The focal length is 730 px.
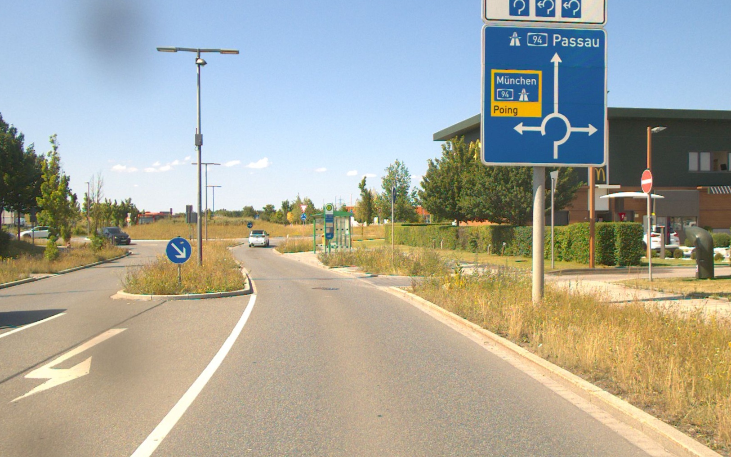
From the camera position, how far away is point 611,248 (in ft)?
87.6

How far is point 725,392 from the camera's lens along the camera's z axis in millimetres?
5139

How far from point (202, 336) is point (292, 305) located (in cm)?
468

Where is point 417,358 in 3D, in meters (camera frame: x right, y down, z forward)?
(0.66, 1.54, 9.03)

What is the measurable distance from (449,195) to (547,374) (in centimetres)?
3611

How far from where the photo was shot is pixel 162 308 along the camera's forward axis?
14.6 meters

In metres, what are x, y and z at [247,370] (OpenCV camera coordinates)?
(-1.33, 1.52, 8.17)

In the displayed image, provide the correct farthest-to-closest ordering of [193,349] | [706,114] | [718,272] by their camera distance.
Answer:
[706,114] > [718,272] > [193,349]

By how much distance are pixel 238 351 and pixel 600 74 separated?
8948mm

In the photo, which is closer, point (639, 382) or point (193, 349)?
point (639, 382)

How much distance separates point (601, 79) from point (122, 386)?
10.7 m

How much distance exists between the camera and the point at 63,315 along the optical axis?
13709 mm

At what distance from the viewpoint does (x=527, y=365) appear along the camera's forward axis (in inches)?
337

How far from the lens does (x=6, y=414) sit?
617cm

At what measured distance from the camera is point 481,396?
272 inches

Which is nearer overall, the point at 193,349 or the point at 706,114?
the point at 193,349

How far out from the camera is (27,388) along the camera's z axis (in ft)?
23.9

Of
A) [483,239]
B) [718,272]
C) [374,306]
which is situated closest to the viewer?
[374,306]

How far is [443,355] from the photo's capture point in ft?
30.2

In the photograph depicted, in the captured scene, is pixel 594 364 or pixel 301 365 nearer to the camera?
pixel 594 364

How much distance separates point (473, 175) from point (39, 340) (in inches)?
1089

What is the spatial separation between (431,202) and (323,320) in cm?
3185

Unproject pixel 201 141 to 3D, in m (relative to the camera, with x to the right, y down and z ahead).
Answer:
(-5.23, -2.63, 23.21)
